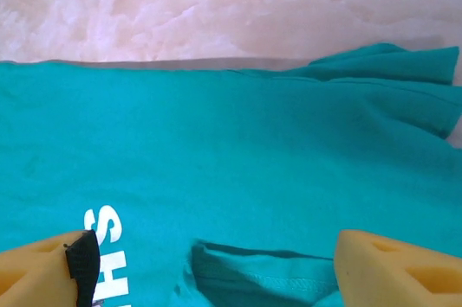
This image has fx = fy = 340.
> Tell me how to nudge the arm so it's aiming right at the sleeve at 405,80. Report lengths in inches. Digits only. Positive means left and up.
(-4.0, 0.5)
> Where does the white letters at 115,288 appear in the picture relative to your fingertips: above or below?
below
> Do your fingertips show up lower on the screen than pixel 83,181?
yes
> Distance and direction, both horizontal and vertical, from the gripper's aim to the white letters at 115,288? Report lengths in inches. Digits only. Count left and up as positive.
(2.6, -5.0)
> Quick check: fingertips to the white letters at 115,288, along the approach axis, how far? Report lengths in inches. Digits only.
3.3
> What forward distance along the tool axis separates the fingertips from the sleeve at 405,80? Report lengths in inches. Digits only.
4.0
